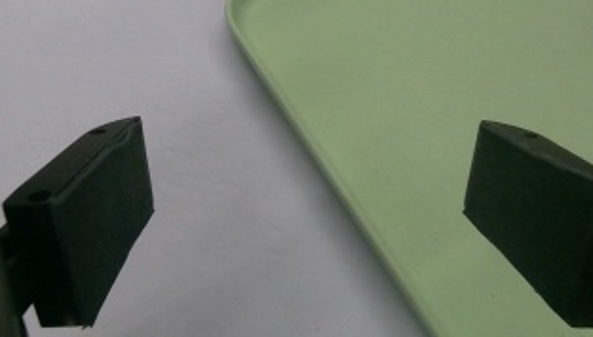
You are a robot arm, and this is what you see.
Q1. What distance separates the point at x=33, y=39 from the camera? In inches, please.
A1. Along the camera's viewing axis, the point at x=33, y=39 is 7.7 in out.

Q2. What distance separates the point at x=516, y=328 from the camera? In inches, please.
A2. Along the camera's viewing axis, the point at x=516, y=328 is 5.7 in out.

Q3. What distance separates the point at x=291, y=54 from the camera? In inches, please.
A3. Along the camera's viewing axis, the point at x=291, y=54 is 7.7 in out.

Q4. What distance separates the point at x=451, y=311 from the camera? In inches, please.
A4. Along the camera's viewing axis, the point at x=451, y=311 is 5.7 in out.

Q5. What distance separates the point at x=322, y=290 from the camera? In inches, please.
A5. Along the camera's viewing axis, the point at x=322, y=290 is 5.9 in out.

Q6. What distance separates the point at x=453, y=82 from the camera? In inches, please.
A6. Along the camera's viewing axis, the point at x=453, y=82 is 7.6 in out.

Q7. Find the depth of the point at x=474, y=39. In inches, please.
A7. Looking through the camera, the point at x=474, y=39 is about 8.2 in away.

